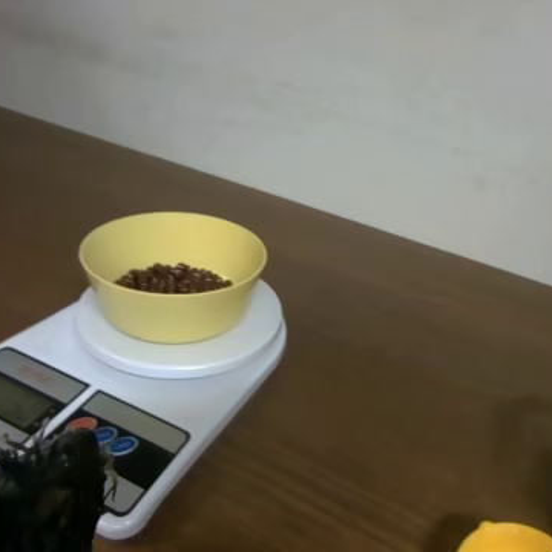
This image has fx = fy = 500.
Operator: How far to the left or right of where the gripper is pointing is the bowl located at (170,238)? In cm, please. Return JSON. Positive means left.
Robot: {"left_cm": 13.7}
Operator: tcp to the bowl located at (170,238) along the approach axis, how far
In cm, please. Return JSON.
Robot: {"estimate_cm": 28.9}
